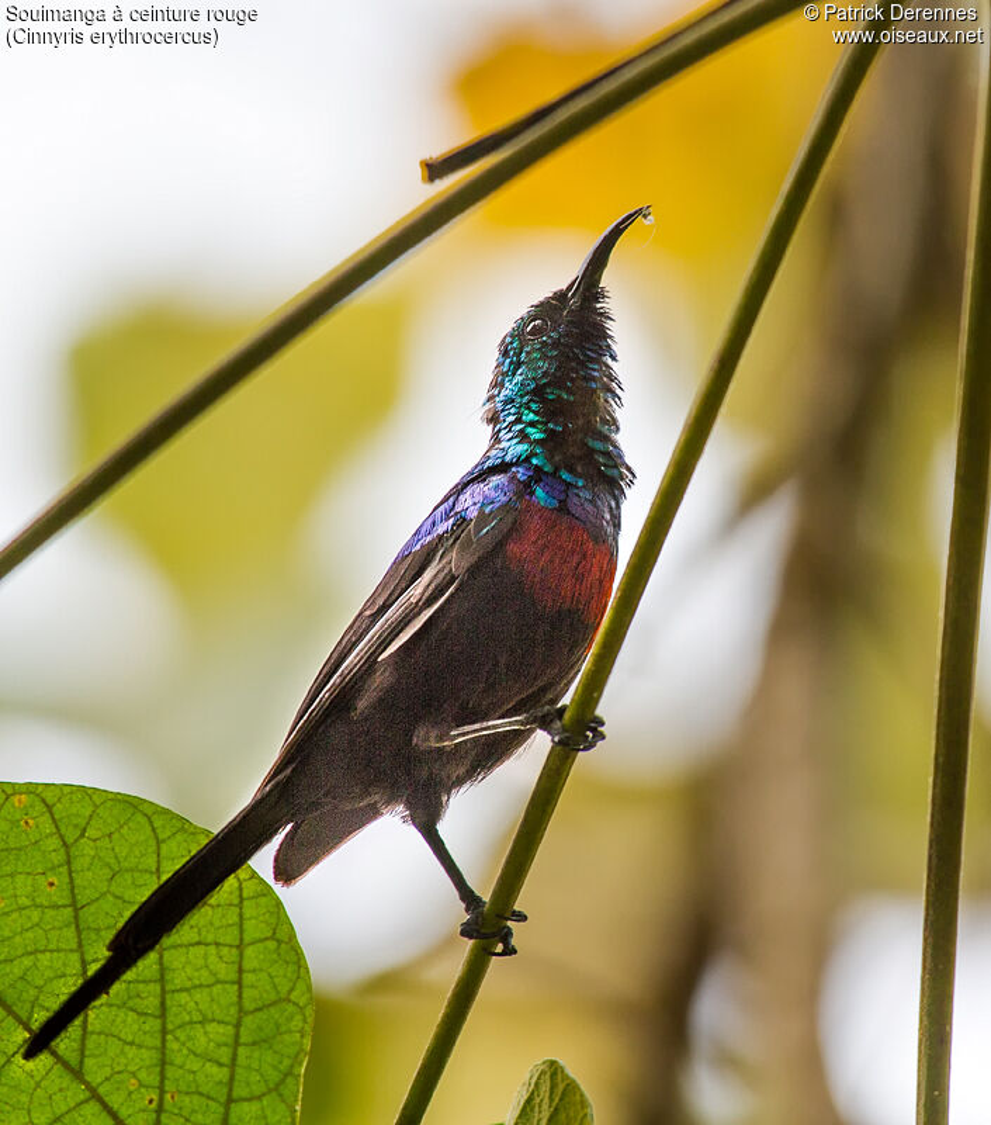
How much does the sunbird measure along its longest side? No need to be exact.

0.13 m.

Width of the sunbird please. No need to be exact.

0.03 m.

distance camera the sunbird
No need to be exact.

0.25 m.

